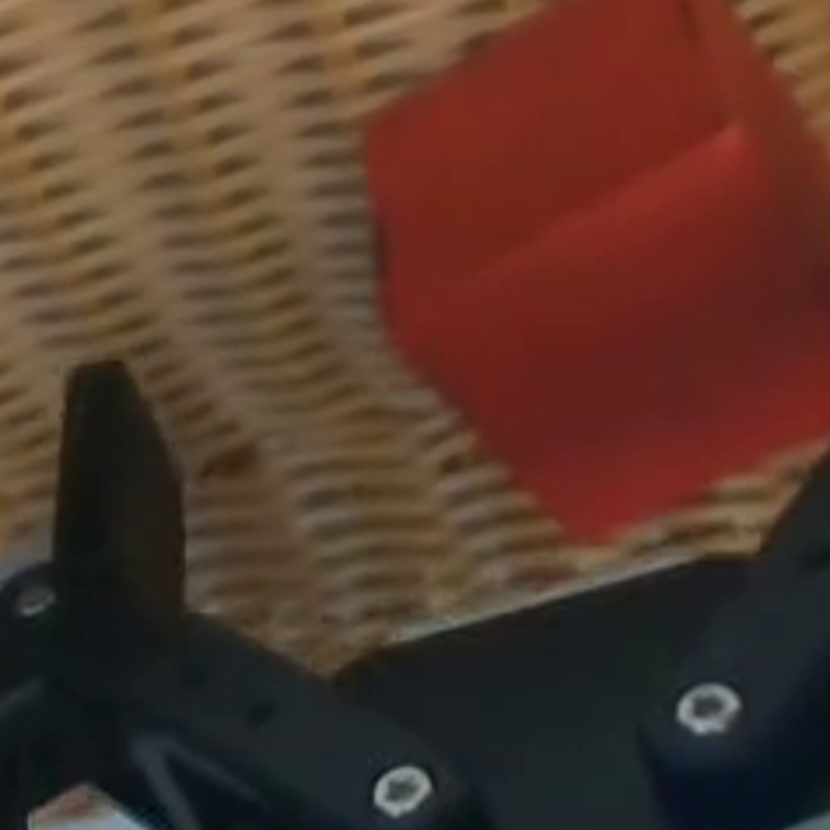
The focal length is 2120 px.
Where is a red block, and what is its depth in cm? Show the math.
Location: (632, 281)
Opposite edges: (486, 49), (749, 467)
Size in the image = √((749 - 486)² + (467 - 49)²) = 494 px
Real size ≈ 6.7 cm
Depth = focal length · real size / size in the image = 2120 · 6.7 / 494 = 28.8 cm
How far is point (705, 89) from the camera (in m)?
0.26
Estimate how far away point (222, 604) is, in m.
0.35
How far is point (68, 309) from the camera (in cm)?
33.0
